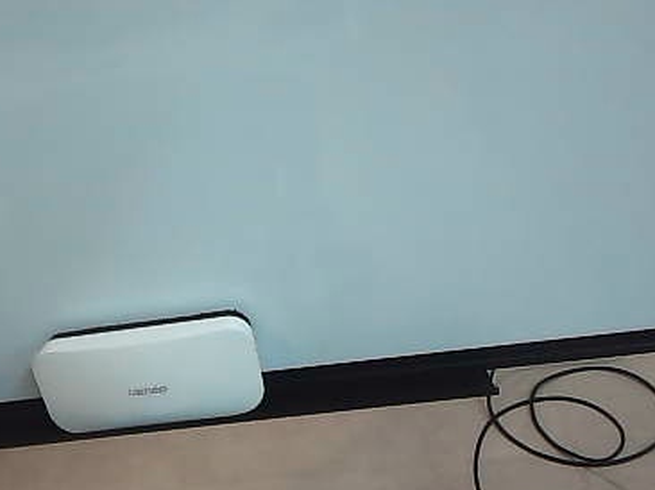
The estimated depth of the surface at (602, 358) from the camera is 49.3 cm.
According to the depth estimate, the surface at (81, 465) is 146.9 cm from the camera.
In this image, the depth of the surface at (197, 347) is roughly 45.1 cm.
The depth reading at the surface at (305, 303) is 46.6 cm.
